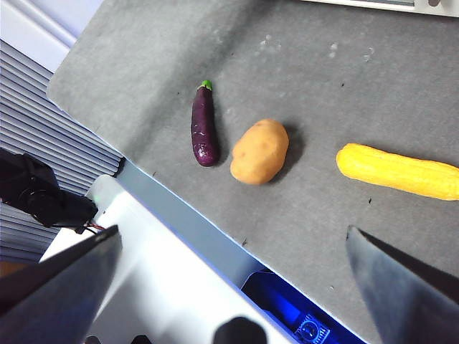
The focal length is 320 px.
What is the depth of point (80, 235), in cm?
57.2
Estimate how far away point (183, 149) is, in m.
0.535
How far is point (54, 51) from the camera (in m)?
1.296
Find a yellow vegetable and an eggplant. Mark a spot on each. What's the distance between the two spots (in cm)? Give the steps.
Yellow vegetable: at (427, 178), depth ~ 31.1 cm
Eggplant: at (204, 141), depth ~ 47.2 cm
Offset in the image plane ~ 23.5 cm
Depth offset = 47.2 - 31.1 = 16.1 cm
Straight-line distance = sqrt(offset in the image plane**2 + depth offset**2) = sqrt(23.5**2 + 16.1**2) = 28.5 cm
